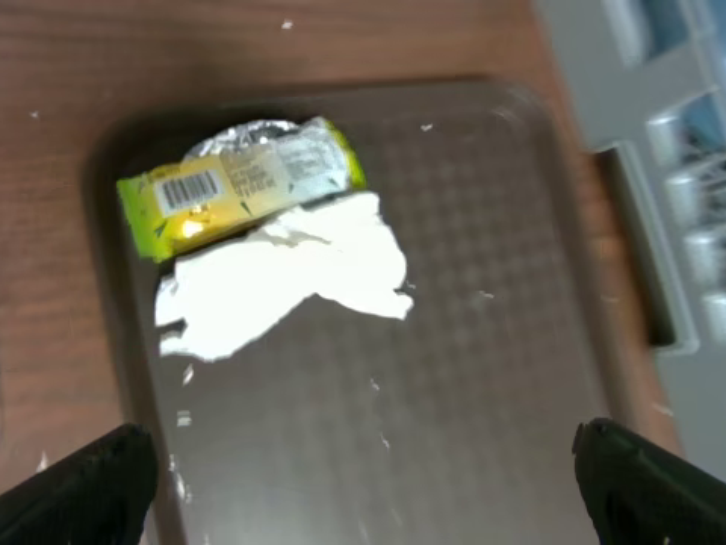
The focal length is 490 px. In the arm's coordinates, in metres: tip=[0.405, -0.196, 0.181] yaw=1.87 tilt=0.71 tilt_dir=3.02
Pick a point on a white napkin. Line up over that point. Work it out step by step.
White napkin: pixel (322, 250)
Going straight down, the gripper lands at: (247, 395)
Offset right in the picture ≈ 0.034 m
Offset up in the picture ≈ 0.076 m
Picture right, in the arm's axes = (cos(yaw), sin(yaw)) = (cos(1.87), sin(1.87)) = (-0.295, 0.956)
Picture up, in the arm's axes = (-sin(yaw), cos(yaw)) = (-0.956, -0.295)
Move = offset right · picture right + offset up · picture up = 0.034 · (-0.295, 0.956) + 0.076 · (-0.956, -0.295) = (-0.083, 0.010) m
New position = tip + move = (0.405, -0.196) + (-0.083, 0.010) = (0.322, -0.186) m
Distance to move = √((-0.083)² + 0.010²) = 0.084 m
Lined up already (within 0.02 m)? 0.084 ≥ 0.02, so no
